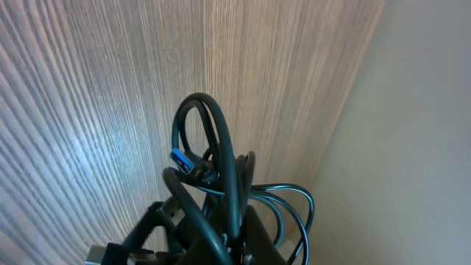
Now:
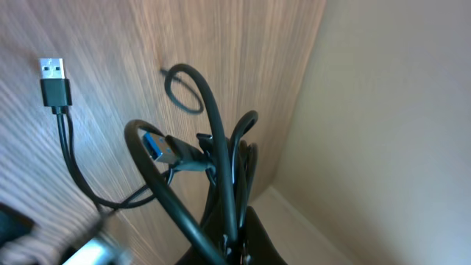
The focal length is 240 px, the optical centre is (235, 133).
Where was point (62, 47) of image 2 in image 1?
[144, 86]
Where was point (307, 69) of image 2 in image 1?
[338, 124]
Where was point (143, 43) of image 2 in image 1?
[206, 88]
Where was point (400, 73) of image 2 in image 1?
[435, 136]
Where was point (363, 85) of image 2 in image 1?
[396, 144]
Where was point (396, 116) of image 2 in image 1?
[432, 178]
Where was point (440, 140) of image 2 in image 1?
out of view
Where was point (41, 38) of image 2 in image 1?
[131, 77]
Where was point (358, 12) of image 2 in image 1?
[390, 77]
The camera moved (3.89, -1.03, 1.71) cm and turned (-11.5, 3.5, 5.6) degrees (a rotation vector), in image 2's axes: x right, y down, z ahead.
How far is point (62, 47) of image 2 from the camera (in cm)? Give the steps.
Same point in image 1: (144, 86)
Lens distortion: small
Without the rotation = (144, 86) rotated by (11.5, -3.5, -5.6) degrees = (114, 42)
Disparity in x = 114 − 62 = 52 px
Pixels from centre = 114 − 235 = -121 px
Depth = (focal length × move right − pixels from centre × move ahead) / disparity = (240 × 3.89 − (-121) × 1.71) / 52 = (933.6 − (-206.91)) / 52 = 1140.51 / 52 = 21.9 cm
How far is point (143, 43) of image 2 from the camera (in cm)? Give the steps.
Same point in image 1: (206, 88)
Lens distortion: small
Without the rotation = (206, 88) rotated by (11.5, -3.5, -5.6) degrees = (182, 39)
Disparity in x = 182 − 143 = 39 px
Pixels from centre = 182 − 235 = -53 px
Depth = (focal length × move right − pixels from centre × move ahead) / disparity = (240 × 3.89 − (-53) × 1.71) / 39 = (933.6 − (-90.63)) / 39 = 1024.23 / 39 = 26.3 cm
